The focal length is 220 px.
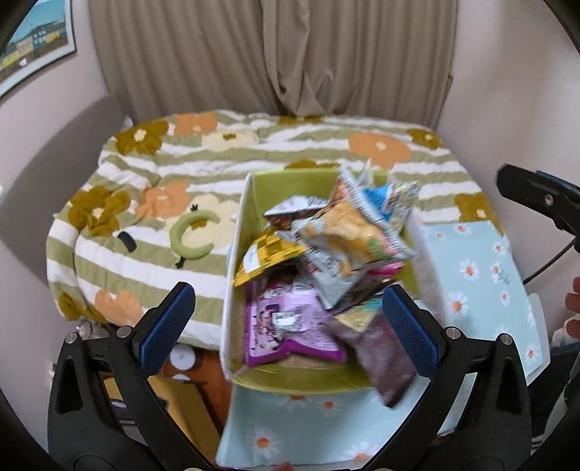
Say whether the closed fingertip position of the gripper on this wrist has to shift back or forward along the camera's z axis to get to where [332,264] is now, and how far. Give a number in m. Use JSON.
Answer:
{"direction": "forward", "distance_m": 0.107}

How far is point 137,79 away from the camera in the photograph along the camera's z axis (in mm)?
916

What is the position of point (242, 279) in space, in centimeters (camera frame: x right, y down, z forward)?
(-5.3, 6.5, 24.0)

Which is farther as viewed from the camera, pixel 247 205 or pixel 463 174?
pixel 463 174

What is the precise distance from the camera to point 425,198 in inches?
30.58

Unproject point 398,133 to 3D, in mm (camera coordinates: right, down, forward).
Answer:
(612, -494, 1085)

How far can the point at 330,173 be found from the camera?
377mm

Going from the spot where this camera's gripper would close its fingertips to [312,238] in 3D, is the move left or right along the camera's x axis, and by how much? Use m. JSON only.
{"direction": "right", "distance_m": 0.024}

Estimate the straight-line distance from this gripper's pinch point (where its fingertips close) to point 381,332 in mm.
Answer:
117

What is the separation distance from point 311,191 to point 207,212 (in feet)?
1.562

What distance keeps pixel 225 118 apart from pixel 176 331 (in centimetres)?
128.0

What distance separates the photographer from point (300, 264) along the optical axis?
27.8cm

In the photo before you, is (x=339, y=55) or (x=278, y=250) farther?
(x=339, y=55)

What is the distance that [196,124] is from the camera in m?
1.052

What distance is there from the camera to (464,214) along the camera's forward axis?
701 millimetres

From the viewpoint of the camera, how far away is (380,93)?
1190 mm

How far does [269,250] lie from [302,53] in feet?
3.445

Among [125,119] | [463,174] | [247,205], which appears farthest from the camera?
[125,119]

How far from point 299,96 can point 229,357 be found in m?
1.217

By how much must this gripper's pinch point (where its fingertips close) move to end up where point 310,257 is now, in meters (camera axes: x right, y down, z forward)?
(0.024, 0.006, 0.120)

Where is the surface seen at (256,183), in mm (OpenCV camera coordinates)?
(-56, -64, 369)

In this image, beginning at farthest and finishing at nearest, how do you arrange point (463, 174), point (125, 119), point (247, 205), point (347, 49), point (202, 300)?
point (125, 119) > point (347, 49) > point (463, 174) > point (202, 300) > point (247, 205)

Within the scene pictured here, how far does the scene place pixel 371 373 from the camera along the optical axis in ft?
0.540

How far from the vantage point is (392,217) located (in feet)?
1.036

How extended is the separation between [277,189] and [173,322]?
12.50 inches

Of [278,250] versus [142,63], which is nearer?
[278,250]

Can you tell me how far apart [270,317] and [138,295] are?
55.6cm
